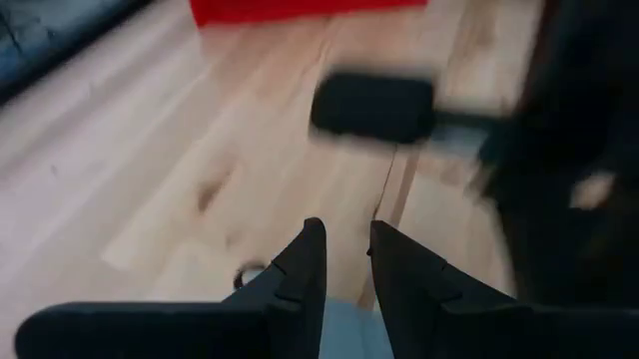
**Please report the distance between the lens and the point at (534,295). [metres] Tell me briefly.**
Around 0.101m.

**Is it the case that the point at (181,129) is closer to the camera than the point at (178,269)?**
No.

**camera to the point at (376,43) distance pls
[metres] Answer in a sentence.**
It's 0.351m away.

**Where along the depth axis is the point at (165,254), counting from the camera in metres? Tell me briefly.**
0.212m, roughly.

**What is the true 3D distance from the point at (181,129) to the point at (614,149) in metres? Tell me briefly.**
Close to 0.280m.

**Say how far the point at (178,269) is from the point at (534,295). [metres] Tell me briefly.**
Somewhere around 0.192m.

